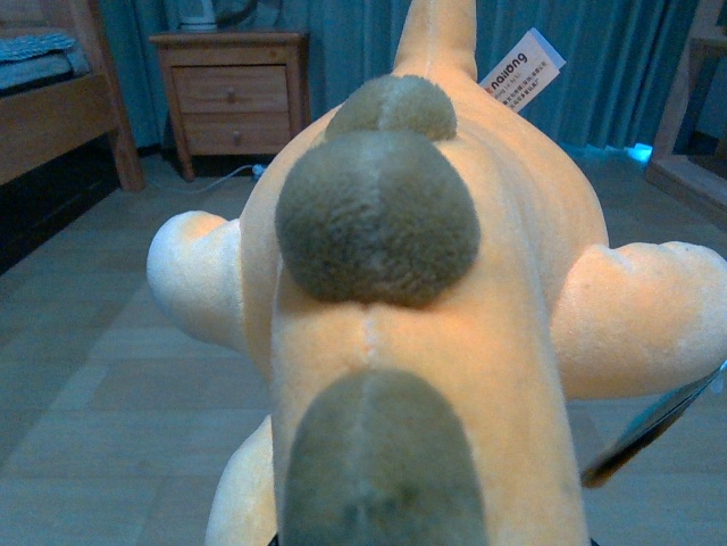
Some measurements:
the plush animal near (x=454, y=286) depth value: 6.4 cm.
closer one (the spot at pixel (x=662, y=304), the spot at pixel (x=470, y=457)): The spot at pixel (x=470, y=457).
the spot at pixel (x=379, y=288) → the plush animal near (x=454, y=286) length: 1.2 cm.
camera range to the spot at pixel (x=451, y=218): 6.2 cm.
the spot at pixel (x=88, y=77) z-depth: 146.1 cm.
